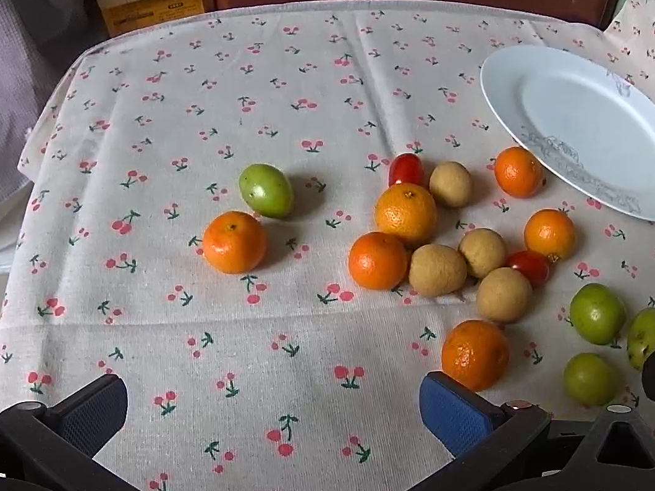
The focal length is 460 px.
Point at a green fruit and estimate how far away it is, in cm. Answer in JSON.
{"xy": [265, 186], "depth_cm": 24.7}
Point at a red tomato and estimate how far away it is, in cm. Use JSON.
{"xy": [532, 265], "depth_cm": 21.8}
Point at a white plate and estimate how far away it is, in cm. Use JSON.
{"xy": [581, 117], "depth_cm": 29.5}
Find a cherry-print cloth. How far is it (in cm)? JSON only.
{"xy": [272, 385], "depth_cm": 20.7}
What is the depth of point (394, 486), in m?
0.177
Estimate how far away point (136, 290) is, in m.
0.239
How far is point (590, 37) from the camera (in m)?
0.369
